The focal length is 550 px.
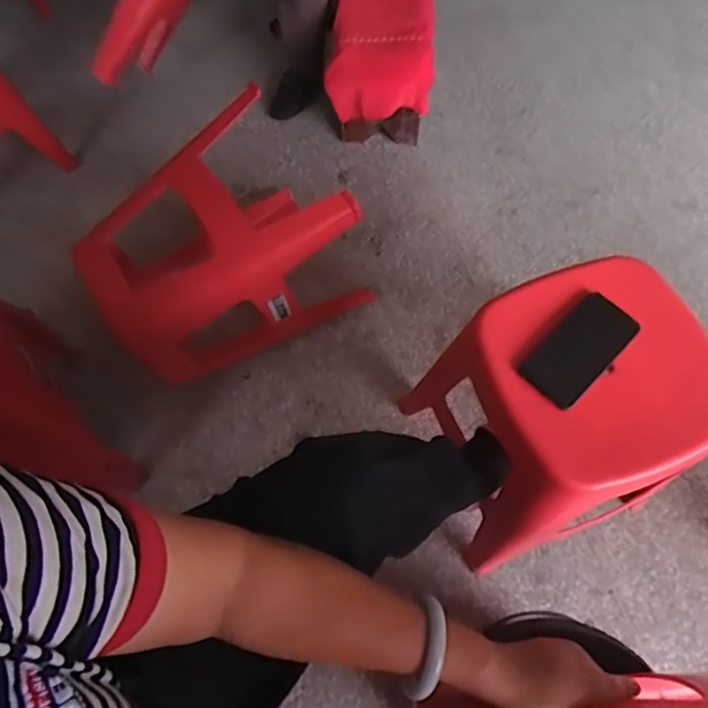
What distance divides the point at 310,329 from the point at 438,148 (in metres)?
0.60

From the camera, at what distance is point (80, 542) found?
0.28 m

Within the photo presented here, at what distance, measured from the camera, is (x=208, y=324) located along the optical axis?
41.86 inches

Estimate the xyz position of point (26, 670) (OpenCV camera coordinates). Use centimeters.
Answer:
(-14.3, 13.8, 24.0)

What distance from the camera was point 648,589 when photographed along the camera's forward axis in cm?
100.4

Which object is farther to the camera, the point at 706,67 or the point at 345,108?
the point at 706,67

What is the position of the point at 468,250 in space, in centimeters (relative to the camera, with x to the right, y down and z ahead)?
(27.3, -24.5, 130.4)

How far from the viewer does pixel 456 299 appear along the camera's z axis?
4.073 feet

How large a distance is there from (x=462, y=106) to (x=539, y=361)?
3.148 feet

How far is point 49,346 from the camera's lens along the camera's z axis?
1101 millimetres

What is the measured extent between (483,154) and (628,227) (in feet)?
1.29

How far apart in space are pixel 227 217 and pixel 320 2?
51.7 centimetres

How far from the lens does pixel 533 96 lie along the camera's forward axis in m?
1.43

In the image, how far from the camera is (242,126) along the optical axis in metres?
1.58

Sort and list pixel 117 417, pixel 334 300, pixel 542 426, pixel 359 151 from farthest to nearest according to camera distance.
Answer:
pixel 359 151
pixel 334 300
pixel 117 417
pixel 542 426

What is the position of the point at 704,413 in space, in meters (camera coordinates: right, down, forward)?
(0.417, 0.071, 0.653)

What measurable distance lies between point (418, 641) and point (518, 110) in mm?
1355

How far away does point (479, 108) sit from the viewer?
140.1 cm

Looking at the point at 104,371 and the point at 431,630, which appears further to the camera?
the point at 104,371

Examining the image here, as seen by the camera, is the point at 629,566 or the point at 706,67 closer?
the point at 629,566

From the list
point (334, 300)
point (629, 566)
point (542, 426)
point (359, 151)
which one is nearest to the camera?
point (542, 426)

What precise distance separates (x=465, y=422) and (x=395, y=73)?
0.77 metres

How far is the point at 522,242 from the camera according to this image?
51.45 inches
